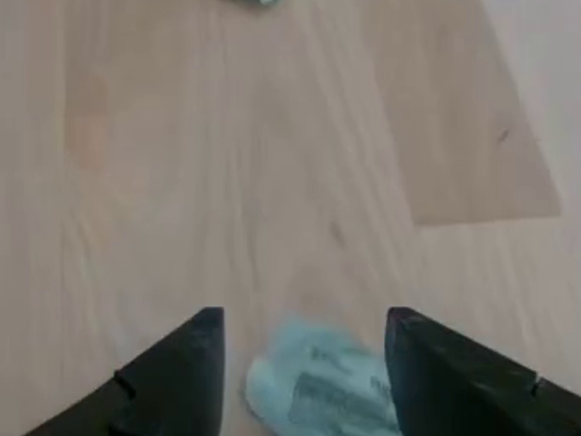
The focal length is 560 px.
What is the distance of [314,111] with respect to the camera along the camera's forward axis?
6.64 inches

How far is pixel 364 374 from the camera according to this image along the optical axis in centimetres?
13.5

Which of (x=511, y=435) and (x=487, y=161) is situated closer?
(x=511, y=435)

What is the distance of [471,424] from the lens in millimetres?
74

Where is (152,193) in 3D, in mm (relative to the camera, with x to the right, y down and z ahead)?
(-37, -6, 145)

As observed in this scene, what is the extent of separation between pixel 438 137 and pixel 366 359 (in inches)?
2.94

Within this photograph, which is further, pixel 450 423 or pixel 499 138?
pixel 499 138

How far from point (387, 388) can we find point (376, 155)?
0.220 ft

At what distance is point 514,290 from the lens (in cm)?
15.6

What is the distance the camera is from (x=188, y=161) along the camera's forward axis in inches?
5.99

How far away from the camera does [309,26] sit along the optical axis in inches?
7.23

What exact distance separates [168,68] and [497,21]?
4.65 inches

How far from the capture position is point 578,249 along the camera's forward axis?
16.7 centimetres

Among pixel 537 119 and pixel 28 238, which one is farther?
pixel 537 119

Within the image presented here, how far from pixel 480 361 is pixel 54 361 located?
0.091m

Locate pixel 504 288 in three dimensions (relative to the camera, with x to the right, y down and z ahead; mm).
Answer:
(58, 19, 156)

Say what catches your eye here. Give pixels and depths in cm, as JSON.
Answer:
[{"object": "crumpled sachet", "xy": [337, 404], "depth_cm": 13.1}]

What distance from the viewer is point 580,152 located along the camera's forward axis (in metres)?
0.184
